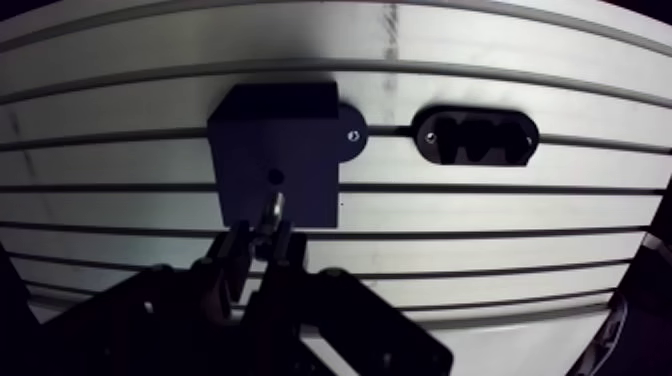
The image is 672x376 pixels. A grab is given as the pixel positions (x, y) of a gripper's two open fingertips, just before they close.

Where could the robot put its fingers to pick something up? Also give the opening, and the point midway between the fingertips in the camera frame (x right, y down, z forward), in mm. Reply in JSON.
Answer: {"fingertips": [[473, 172], [480, 99]], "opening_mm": 61, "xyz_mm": [110, -46, 273]}

